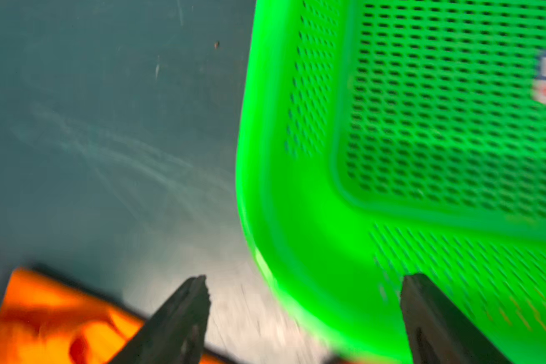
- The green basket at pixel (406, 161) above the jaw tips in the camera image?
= yes
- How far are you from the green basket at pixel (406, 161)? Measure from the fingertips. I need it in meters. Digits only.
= 0.135
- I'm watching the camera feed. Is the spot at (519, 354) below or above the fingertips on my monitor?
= below
